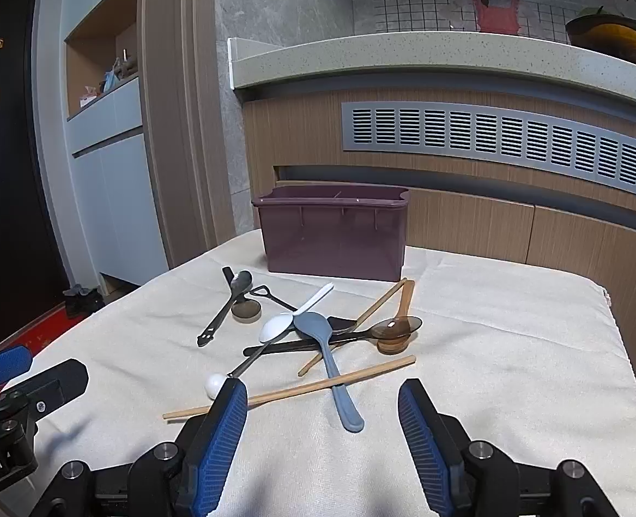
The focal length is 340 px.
1. I'd like the distance from the camera to the point at (535, 360). [cm] Roughly is fine. Number only.
25
2. Do you see a grey-blue spoon anywhere?
Yes
3. From the camera's viewpoint, is the point at (235, 416) closer in than the brown translucent spoon near (397, 330)? Not visible? Then just say 'not visible'.
Yes
